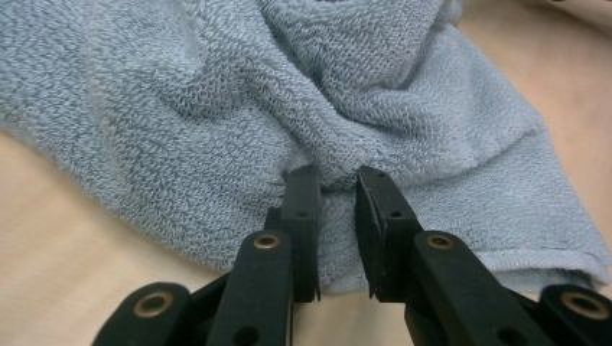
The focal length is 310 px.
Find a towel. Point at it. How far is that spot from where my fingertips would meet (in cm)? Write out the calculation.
Where the fingertips would meet: pixel (332, 194), depth ≈ 11.4 cm
Towel: pixel (217, 108), depth ≈ 9.9 cm
Forward = object depth − fingertip depth = 9.9 − 11.4 = -1.5 cm
Right of the fingertips ≈ -3.8 cm
Down from the fingertips ≈ -2.8 cm
Total distance = √(forward² + right² + down²) = √((-1.5)² + (-3.8)² + (-2.8)²) = 5.0 cm
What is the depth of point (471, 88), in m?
0.150
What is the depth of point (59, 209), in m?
0.096
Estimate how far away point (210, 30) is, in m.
0.098
